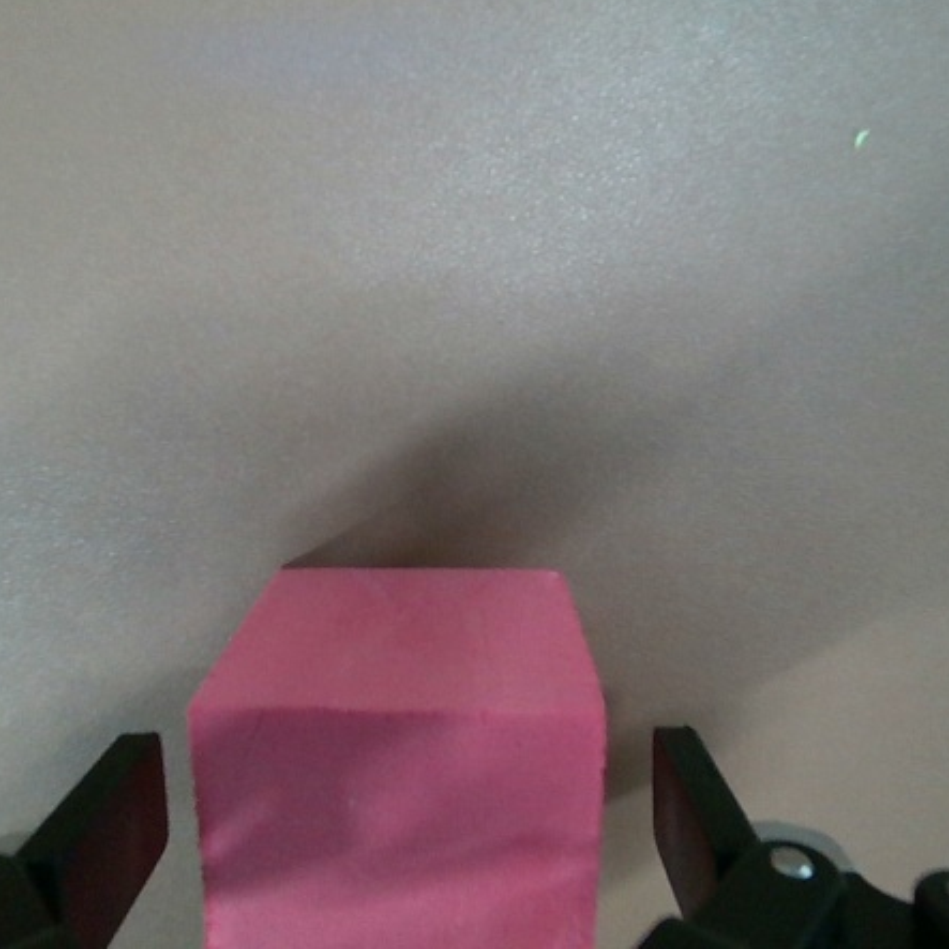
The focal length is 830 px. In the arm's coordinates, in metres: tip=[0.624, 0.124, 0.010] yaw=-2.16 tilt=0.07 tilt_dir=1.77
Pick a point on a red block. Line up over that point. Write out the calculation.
Red block: pixel (395, 746)
Where the gripper would land: (411, 740)
Offset right in the picture ≈ 0.003 m
Offset up in the picture ≈ 0.024 m
Picture right, in the arm's axes = (cos(yaw), sin(yaw)) = (cos(-2.16), sin(-2.16)) = (-0.556, -0.831)
Picture up, in the arm's axes = (-sin(yaw), cos(yaw)) = (0.831, -0.556)
Move = offset right · picture right + offset up · picture up = 0.003 · (-0.556, -0.831) + 0.024 · (0.831, -0.556) = (0.018, -0.016) m
Goal = tip + move = (0.624, 0.124) + (0.018, -0.016) = (0.642, 0.108) m
Length of the move = √(0.018² + (-0.016)²) = 0.024 m
Lined up already (within 0.02 m)? 0.024 ≥ 0.02, so no
